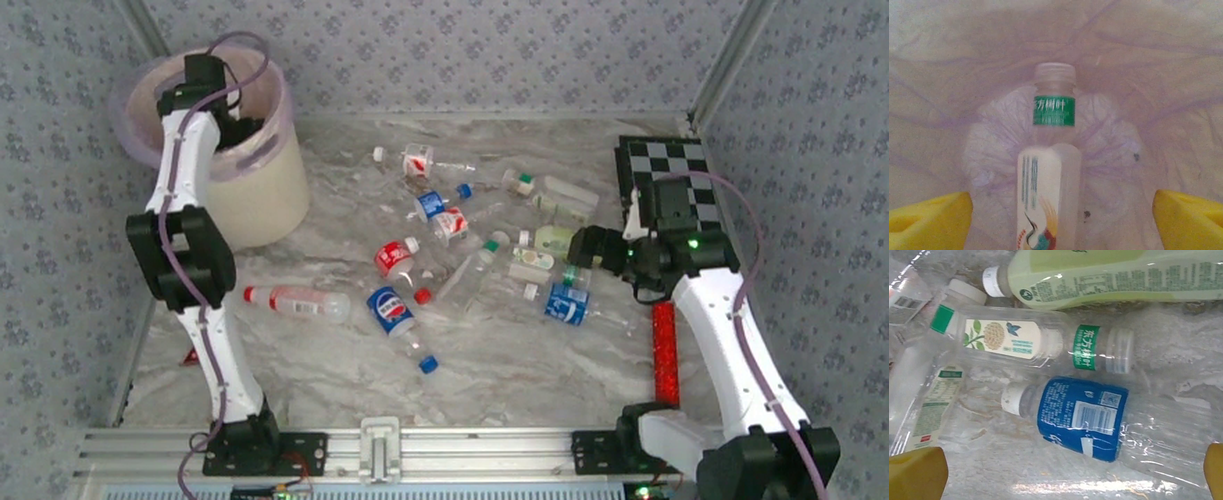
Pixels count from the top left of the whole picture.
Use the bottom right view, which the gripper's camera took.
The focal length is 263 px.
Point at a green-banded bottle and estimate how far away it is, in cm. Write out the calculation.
Position in the image: (1032, 342)
Opposite edges: (960, 334), (1133, 351)
Size in pixels = √((1133 − 960)² + (351 − 334)²) = 174 px
Actual size ≈ 16.0 cm
Depth = focal length × actual size / size in pixels = 263 × 16.0 / 174 = 24.2 cm
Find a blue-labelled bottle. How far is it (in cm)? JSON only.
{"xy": [1082, 416], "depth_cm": 20.4}
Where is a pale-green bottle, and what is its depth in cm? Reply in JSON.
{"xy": [1126, 262], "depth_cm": 19.6}
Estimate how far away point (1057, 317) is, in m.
0.23
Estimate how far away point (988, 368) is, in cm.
30.3
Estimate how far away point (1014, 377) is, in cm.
29.3
